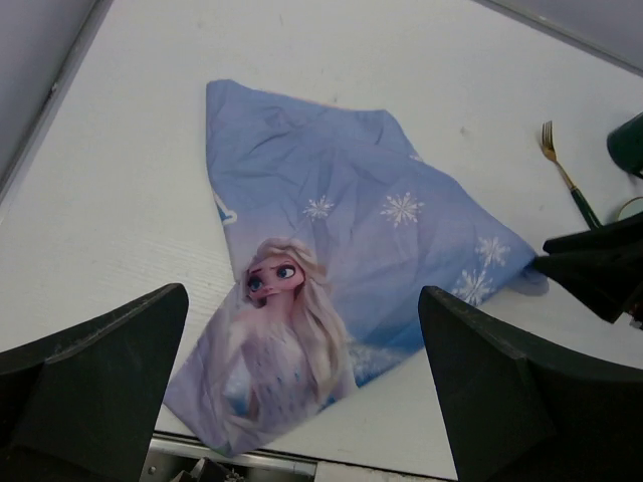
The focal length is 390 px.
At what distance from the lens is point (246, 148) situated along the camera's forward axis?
44.5 cm

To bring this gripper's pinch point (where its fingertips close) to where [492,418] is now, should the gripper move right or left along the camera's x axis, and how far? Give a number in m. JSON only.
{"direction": "right", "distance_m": 0.045}

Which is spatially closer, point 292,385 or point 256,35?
point 292,385

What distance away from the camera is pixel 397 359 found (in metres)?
0.422

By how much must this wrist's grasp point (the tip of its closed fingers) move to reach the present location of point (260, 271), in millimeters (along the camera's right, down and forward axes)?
(-54, 9, 263)

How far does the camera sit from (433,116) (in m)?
0.529

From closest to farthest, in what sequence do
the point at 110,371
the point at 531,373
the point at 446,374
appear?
the point at 531,373 → the point at 110,371 → the point at 446,374

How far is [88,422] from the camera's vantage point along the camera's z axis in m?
0.087

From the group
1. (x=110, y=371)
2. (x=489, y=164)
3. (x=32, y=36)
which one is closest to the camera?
(x=110, y=371)

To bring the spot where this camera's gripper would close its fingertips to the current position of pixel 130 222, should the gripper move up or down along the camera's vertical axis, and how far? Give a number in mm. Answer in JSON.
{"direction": "up", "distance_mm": 41}

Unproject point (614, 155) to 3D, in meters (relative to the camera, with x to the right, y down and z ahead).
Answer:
(0.463, -0.143, 0.605)

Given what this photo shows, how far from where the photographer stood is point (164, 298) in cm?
12.8

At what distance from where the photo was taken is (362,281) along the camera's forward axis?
0.439 meters

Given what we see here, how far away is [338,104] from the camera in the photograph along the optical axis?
49.3cm

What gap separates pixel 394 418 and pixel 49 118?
47.9cm

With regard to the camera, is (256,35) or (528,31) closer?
(256,35)

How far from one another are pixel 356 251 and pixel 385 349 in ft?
0.368

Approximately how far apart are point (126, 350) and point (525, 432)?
0.095m

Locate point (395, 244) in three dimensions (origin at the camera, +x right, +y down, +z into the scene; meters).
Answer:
(0.091, -0.003, 0.460)

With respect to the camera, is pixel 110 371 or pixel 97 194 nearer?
pixel 110 371

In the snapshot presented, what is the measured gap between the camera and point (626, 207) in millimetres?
580

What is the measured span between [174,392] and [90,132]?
0.279 metres

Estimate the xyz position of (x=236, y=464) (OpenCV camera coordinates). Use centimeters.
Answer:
(-7.5, 20.3, 36.2)

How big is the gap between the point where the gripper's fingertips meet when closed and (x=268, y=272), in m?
0.269

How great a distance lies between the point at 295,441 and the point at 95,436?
0.331 m

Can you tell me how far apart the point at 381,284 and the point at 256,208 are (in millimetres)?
163

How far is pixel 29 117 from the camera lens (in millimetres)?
417
